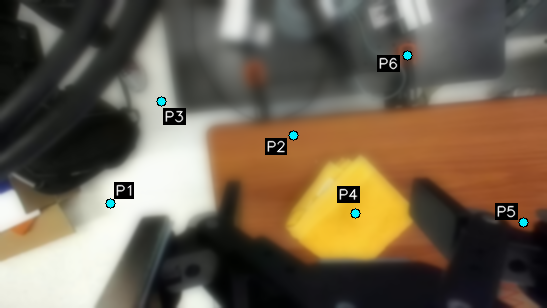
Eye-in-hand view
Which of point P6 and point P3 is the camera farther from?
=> Point P3.
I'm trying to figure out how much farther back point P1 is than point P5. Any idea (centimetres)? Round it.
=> 86 centimetres.
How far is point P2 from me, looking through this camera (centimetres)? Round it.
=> 56 centimetres.
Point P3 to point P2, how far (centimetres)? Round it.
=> 95 centimetres.
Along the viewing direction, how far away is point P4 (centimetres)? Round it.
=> 57 centimetres.
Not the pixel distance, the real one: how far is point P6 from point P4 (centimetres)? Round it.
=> 29 centimetres.
